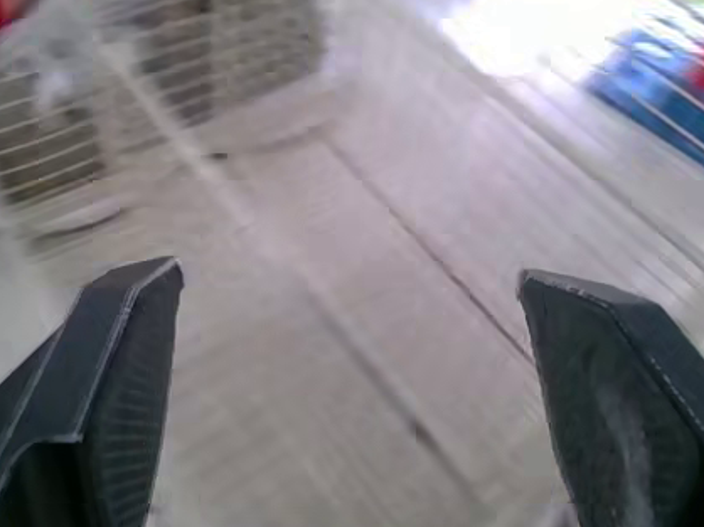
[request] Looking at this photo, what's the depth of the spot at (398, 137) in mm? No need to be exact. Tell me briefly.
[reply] Depth: 417 mm.
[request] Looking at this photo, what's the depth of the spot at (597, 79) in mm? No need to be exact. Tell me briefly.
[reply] Depth: 449 mm.
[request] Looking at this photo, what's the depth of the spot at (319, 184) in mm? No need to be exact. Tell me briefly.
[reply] Depth: 389 mm.
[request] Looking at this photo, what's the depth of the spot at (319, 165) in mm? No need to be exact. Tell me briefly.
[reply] Depth: 397 mm.
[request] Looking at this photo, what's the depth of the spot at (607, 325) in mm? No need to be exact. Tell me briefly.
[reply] Depth: 79 mm.
